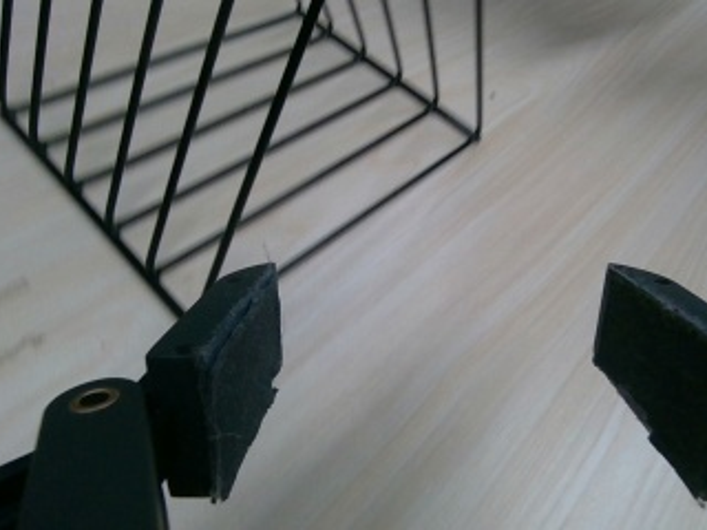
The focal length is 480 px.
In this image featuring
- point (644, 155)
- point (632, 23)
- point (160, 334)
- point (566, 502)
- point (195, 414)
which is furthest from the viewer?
point (632, 23)

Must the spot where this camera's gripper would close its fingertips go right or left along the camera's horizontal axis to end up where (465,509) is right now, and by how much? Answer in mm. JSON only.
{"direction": "right", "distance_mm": 20}

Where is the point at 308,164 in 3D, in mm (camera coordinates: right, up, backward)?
(-23, 53, -258)

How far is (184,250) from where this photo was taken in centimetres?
22.0

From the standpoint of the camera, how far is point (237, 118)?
273mm

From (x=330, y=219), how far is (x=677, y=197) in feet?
0.698

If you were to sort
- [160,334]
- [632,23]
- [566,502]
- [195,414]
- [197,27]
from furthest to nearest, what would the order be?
[632,23], [197,27], [160,334], [566,502], [195,414]

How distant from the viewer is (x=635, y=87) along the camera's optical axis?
33.8cm

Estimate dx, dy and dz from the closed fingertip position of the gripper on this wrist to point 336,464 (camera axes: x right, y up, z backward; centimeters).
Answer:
(-2.6, -6.5, -6.3)

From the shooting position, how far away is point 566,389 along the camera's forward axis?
7.84 inches

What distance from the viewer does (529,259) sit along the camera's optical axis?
0.237 metres

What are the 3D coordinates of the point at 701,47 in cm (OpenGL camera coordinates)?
(30.1, 18.9, -38.6)

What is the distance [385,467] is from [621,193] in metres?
0.212

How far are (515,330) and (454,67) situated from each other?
0.658 ft

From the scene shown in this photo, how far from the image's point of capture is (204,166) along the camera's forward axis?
0.819ft

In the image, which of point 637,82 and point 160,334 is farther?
point 637,82

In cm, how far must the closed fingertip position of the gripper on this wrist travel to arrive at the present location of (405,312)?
10.2

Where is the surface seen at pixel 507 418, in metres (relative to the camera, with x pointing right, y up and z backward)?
(0.063, -0.063, -0.190)

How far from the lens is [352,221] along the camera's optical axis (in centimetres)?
23.8

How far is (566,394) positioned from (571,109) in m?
0.207

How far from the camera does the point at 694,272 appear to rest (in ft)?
0.798

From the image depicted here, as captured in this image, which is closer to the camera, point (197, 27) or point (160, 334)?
point (160, 334)

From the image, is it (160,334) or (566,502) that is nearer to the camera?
(566,502)

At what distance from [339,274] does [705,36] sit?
0.423 meters

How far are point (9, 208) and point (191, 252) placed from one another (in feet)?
0.265

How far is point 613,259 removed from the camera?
0.242 metres

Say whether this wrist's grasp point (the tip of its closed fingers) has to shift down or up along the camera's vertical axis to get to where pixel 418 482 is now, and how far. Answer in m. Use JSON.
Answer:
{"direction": "down", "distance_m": 0.073}
